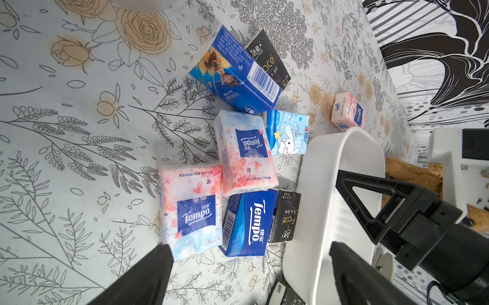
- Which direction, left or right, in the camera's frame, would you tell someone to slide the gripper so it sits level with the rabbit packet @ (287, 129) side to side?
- Right
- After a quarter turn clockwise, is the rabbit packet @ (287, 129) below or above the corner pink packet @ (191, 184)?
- Below
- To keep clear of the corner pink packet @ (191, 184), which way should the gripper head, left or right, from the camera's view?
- Right
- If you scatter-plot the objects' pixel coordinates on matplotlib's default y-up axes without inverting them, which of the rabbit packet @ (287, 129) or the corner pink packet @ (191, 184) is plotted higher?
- The corner pink packet
